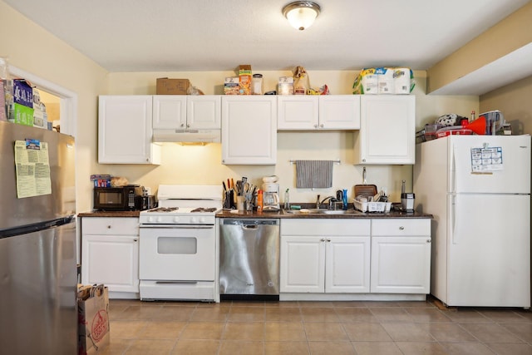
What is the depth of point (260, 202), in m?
3.266
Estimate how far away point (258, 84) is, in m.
3.355
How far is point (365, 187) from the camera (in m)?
3.535
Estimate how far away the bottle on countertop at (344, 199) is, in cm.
351.2
